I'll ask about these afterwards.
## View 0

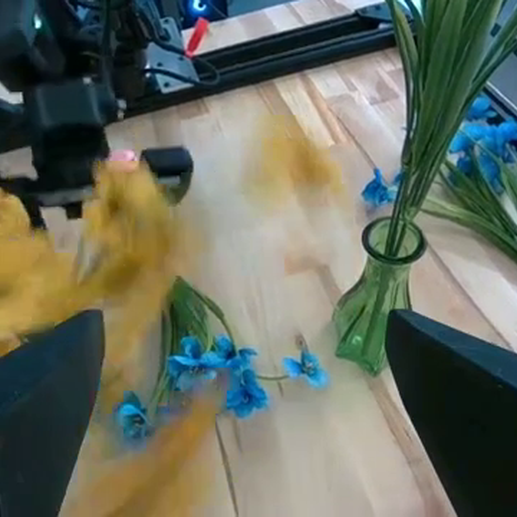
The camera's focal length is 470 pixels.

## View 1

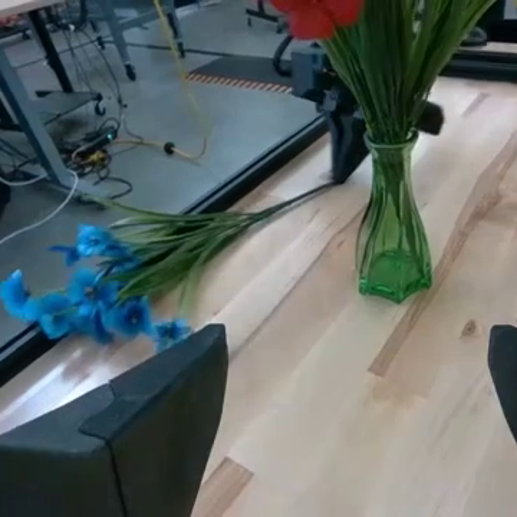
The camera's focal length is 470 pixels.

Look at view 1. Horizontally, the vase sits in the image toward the right.
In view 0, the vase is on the right.
